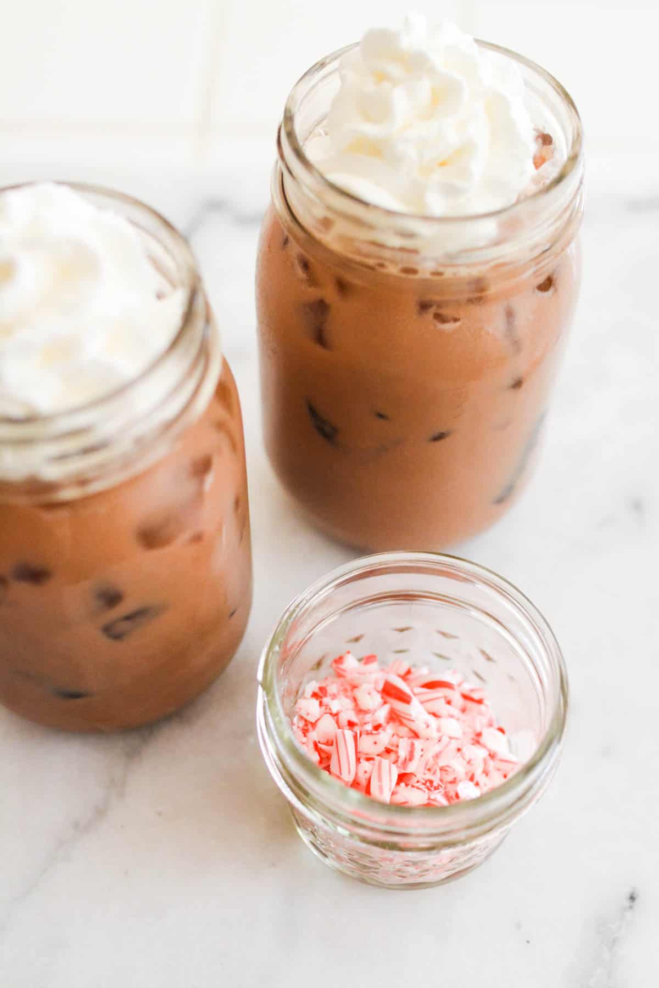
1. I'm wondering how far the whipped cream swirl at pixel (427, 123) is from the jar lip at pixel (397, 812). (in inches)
6.0in
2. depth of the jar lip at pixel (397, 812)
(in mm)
345mm
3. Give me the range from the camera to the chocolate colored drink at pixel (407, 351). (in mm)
375mm
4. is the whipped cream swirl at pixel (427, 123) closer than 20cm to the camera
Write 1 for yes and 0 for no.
0
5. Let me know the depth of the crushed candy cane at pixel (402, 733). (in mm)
393mm
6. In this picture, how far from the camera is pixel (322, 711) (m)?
0.398m
